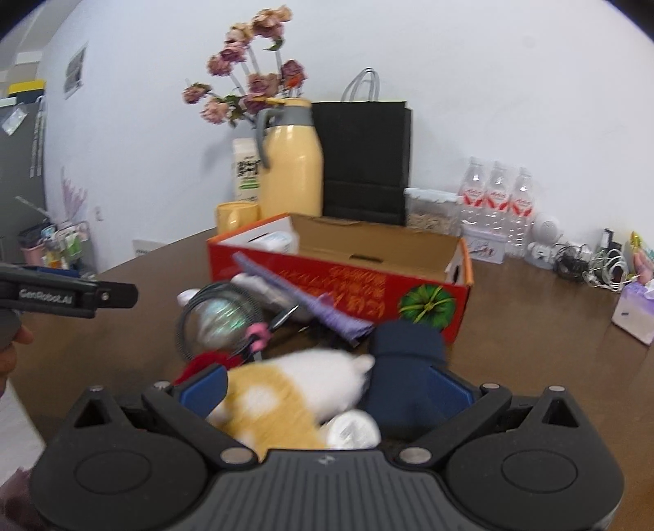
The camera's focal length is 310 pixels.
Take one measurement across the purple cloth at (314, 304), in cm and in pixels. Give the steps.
True size ~ 15.2 cm
Edges: (233, 254), (365, 335)
Size in pixels = sqrt((365 - 233)**2 + (335 - 254)**2) = 155 px
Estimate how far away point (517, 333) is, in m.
0.334
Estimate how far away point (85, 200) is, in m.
1.348
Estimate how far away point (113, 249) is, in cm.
136.4
